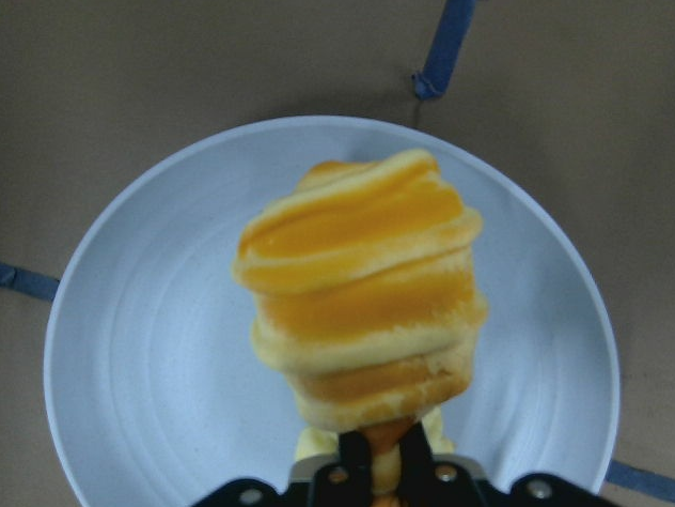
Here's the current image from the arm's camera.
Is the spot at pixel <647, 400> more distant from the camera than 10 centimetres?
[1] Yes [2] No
1

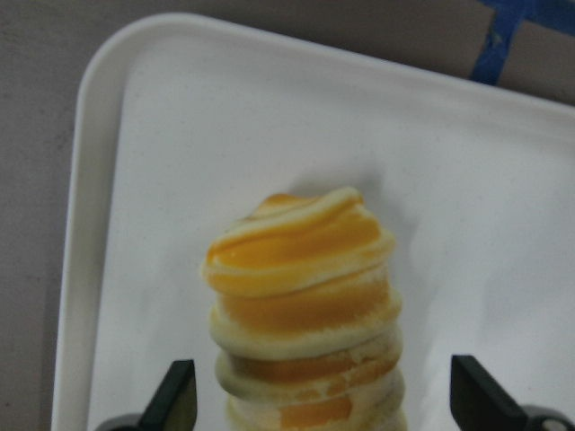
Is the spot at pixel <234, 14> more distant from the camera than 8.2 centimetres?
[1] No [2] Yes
2

